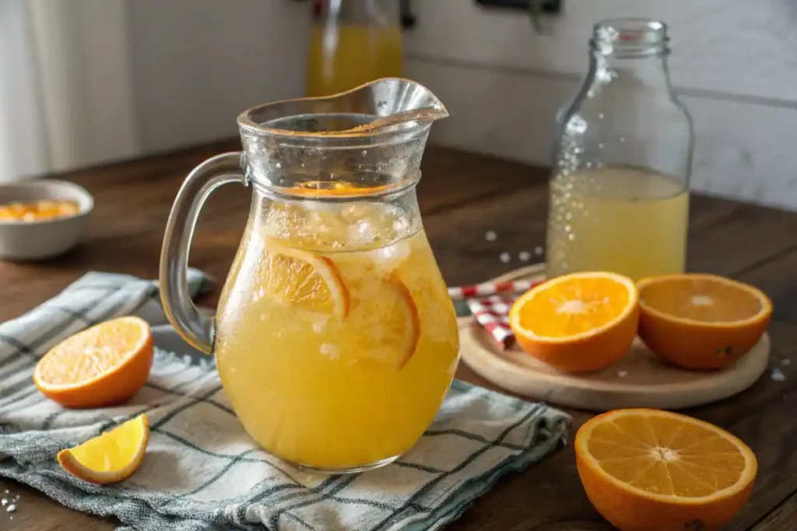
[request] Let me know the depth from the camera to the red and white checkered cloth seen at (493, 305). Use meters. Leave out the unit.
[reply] 0.978
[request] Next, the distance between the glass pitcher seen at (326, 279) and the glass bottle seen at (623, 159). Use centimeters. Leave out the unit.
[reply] 33.0
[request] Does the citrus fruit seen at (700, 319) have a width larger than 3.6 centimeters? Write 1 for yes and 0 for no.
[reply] 1
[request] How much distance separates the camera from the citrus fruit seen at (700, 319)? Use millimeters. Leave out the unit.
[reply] 897
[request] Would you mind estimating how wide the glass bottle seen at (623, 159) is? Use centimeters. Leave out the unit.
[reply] 9.0
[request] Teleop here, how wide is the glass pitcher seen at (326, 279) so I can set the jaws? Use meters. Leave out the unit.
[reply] 0.143
